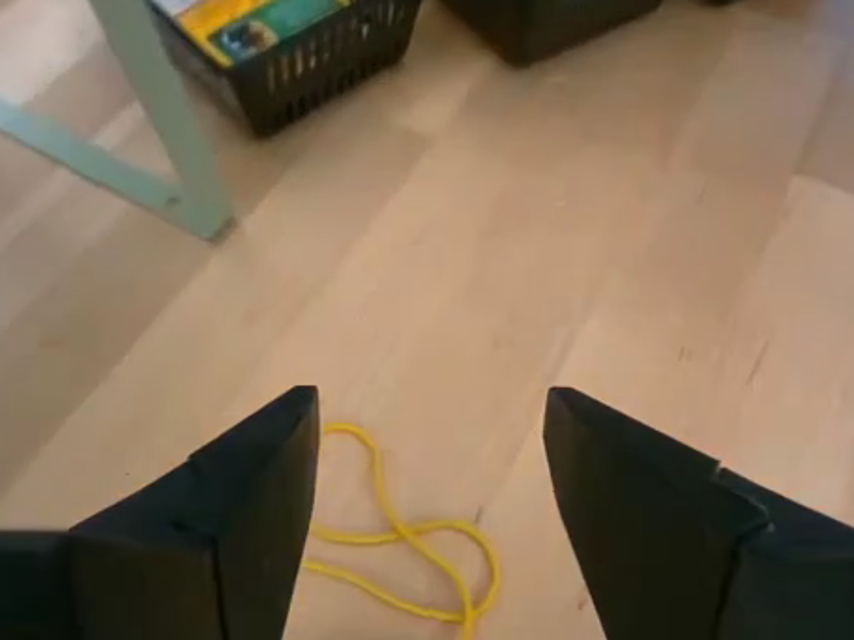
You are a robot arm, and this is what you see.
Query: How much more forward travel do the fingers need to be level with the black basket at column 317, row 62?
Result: 0.184 m
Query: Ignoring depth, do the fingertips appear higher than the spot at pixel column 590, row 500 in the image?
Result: yes
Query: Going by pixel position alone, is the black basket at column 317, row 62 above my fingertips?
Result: yes
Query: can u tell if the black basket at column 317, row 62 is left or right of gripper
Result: left
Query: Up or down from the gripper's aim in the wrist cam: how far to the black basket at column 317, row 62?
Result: up by 0.066 m
